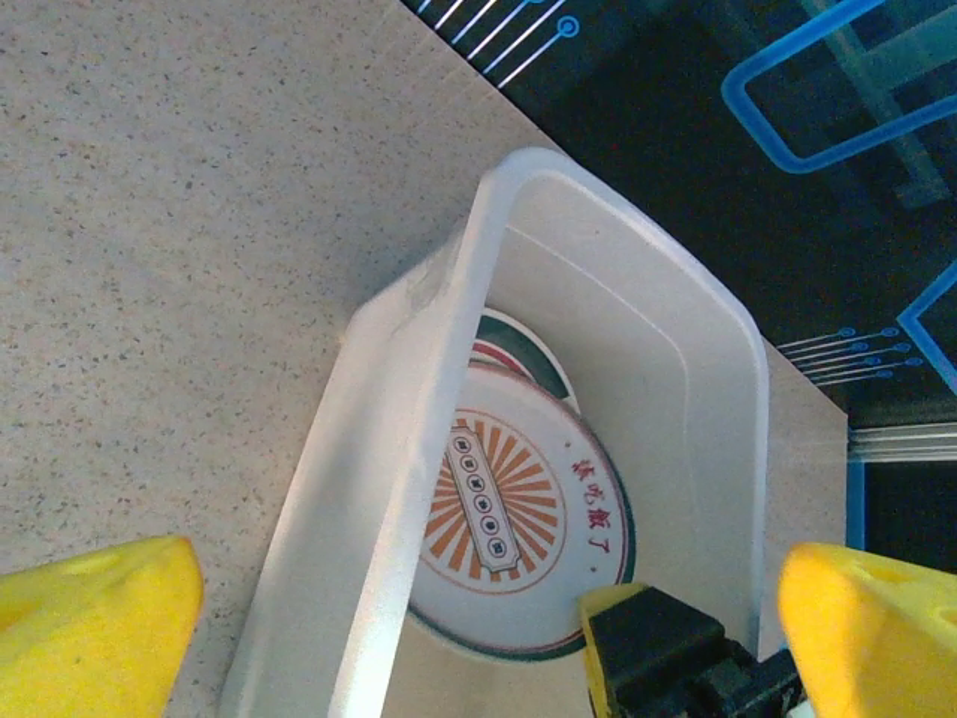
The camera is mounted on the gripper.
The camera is three hundred fifty-three millimetres above the table.
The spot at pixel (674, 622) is one hundred eighty-four millimetres above the table.
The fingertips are two hundred seventy-six millimetres off the table.
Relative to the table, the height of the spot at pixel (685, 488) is one hundred thirty-five millimetres.
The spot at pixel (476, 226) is one hundred seventy-three millimetres above the table.
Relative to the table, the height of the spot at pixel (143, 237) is zero millimetres.
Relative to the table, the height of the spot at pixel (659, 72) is one hundred fifteen millimetres.
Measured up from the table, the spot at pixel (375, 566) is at one hundred seventy-two millimetres.
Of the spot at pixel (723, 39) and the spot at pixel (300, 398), the spot at pixel (723, 39) is higher.
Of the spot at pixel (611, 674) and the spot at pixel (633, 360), the spot at pixel (611, 674) is higher.
